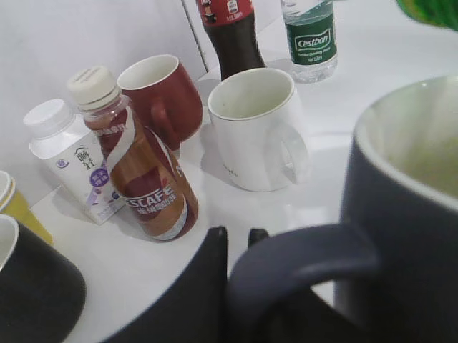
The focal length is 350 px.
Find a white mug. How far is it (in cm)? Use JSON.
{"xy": [254, 128], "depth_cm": 29.1}
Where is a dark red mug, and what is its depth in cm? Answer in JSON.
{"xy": [161, 96], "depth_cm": 39.5}
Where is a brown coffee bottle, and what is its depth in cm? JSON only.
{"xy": [139, 179], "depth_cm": 27.7}
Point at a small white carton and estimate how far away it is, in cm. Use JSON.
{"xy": [65, 153], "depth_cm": 31.7}
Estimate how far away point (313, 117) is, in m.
0.407
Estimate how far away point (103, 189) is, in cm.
35.2
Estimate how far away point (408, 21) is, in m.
0.507
